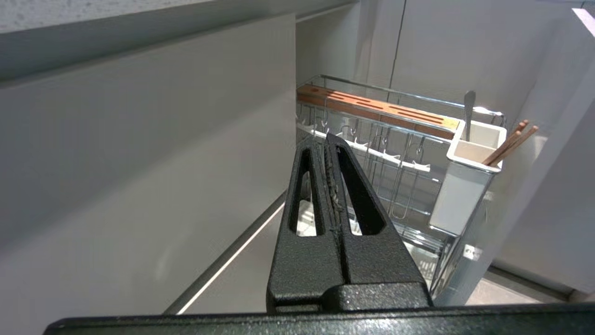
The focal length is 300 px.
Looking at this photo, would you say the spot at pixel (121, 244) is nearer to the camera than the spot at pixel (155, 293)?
Yes
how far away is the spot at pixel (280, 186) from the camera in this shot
592 mm
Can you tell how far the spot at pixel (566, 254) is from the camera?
775 mm
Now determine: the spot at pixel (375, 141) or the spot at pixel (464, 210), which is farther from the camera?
The spot at pixel (375, 141)
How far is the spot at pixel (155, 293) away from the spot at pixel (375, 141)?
516 mm
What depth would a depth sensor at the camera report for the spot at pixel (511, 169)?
474 mm
